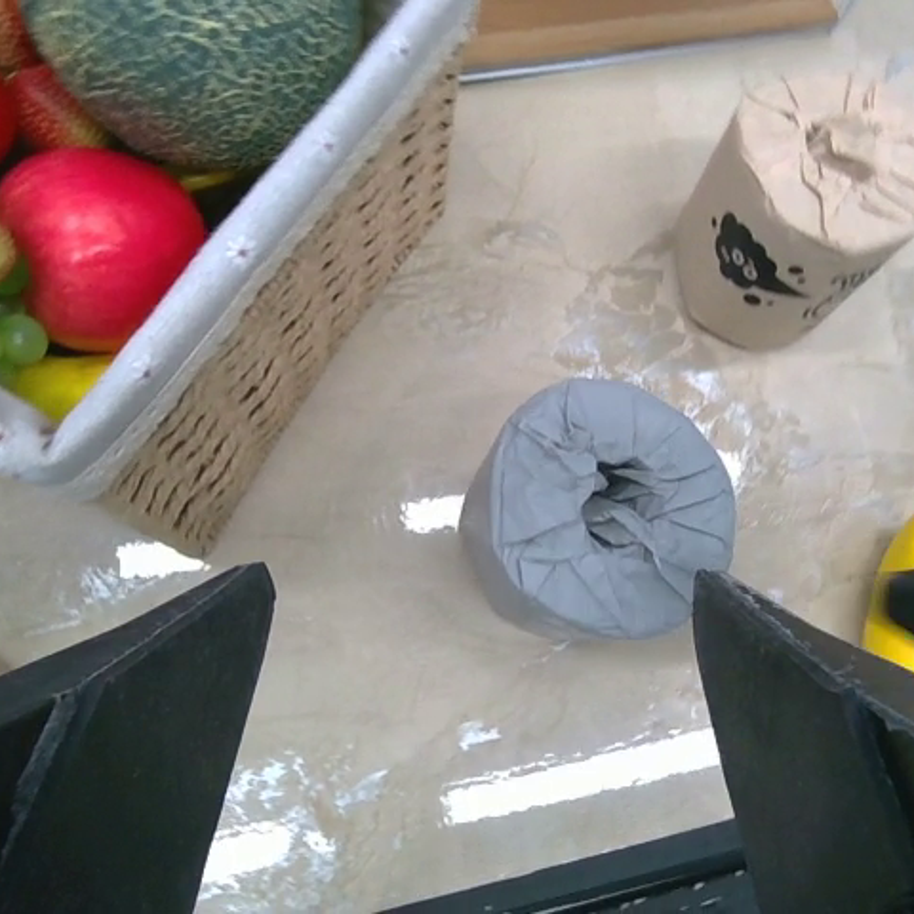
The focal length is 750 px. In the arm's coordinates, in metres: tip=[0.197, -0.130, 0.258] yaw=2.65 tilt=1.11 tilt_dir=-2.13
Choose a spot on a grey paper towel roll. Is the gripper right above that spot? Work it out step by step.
Grey paper towel roll: pixel (598, 505)
Going straight down, the gripper lands at: (436, 635)
Error right in the image: about 0.062 m
Error up in the image: about 0.048 m
Image right, in the arm's axes = (cos(yaw), sin(yaw)) = (cos(2.65), sin(2.65)) = (-0.882, 0.472)
Image up, in the arm's axes = (-sin(yaw), cos(yaw)) = (-0.472, -0.882)
Move = error right * image right + error up * image up = 0.062 * (-0.882, 0.472) + 0.048 * (-0.472, -0.882) = (-0.077, -0.013) m
Goal = tip + move = (0.197, -0.130) + (-0.077, -0.013) = (0.120, -0.143) m
Distance to move = sqrt((-0.077)^2 + (-0.013)^2) = 0.078 m
Lined up (within 0.02 m)? 0.078 >= 0.02, so no
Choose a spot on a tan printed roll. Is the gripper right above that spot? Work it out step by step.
Tan printed roll: pixel (815, 185)
Going straight down, the gripper lands at: (436, 635)
Error right in the image: about 0.169 m
Error up in the image: about 0.202 m
Image right, in the arm's axes = (cos(yaw), sin(yaw)) = (cos(2.65), sin(2.65)) = (-0.882, 0.472)
Image up, in the arm's axes = (-sin(yaw), cos(yaw)) = (-0.472, -0.882)
Move = error right * image right + error up * image up = 0.169 * (-0.882, 0.472) + 0.202 * (-0.472, -0.882) = (-0.244, -0.098) m
Goal = tip + move = (0.197, -0.130) + (-0.244, -0.098) = (-0.047, -0.228) m
Distance to move = sqrt((-0.244)^2 + (-0.098)^2) = 0.263 m
Lined up (within 0.02 m)? 0.263 >= 0.02, so no
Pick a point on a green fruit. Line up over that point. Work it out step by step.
Green fruit: pixel (244, 71)
Going straight down, the gripper lands at: (436, 635)
Error right in the image: about -0.076 m
Error up in the image: about 0.177 m
Image right, in the arm's axes = (cos(yaw), sin(yaw)) = (cos(2.65), sin(2.65)) = (-0.882, 0.472)
Image up, in the arm's axes = (-sin(yaw), cos(yaw)) = (-0.472, -0.882)
Move = error right * image right + error up * image up = -0.076 * (-0.882, 0.472) + 0.177 * (-0.472, -0.882) = (-0.017, -0.192) m
Goal = tip + move = (0.197, -0.130) + (-0.017, -0.192) = (0.180, -0.322) m
Distance to move = sqrt((-0.017)^2 + (-0.192)^2) = 0.193 m
Already lined up (within 0.02 m)? 0.193 >= 0.02, so no
